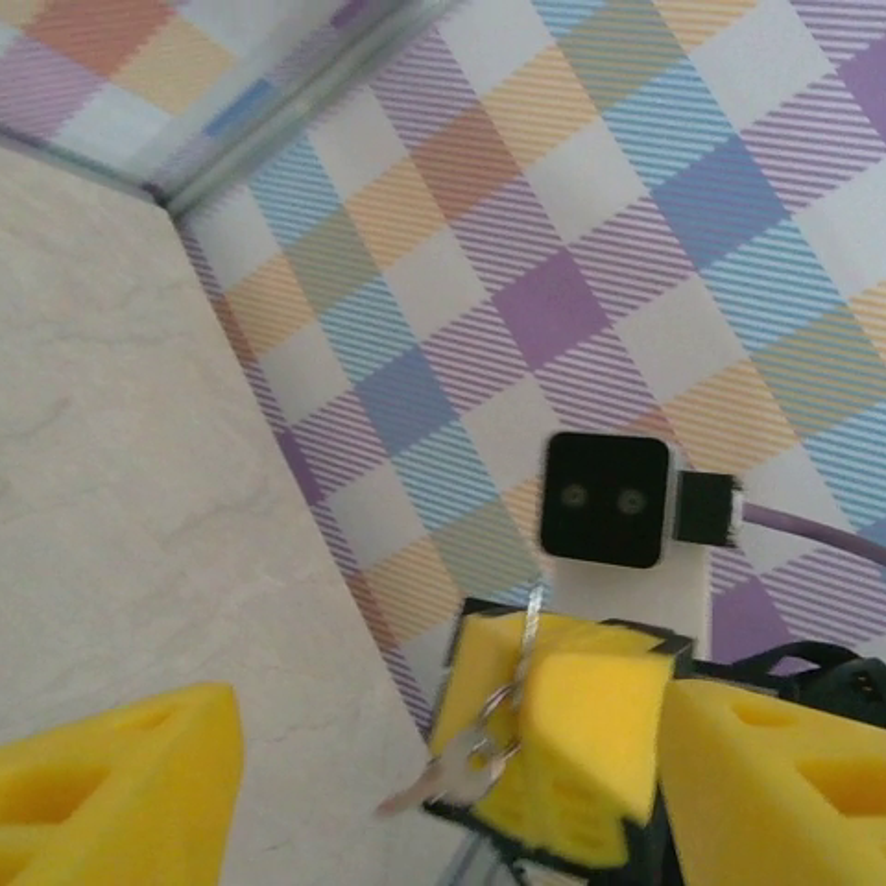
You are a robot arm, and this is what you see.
Question: How far is the key at column 451, row 779 from where the fingertips are? [centimeters]
Answer: The key at column 451, row 779 lies roughly 7.6 cm from the fingertips.

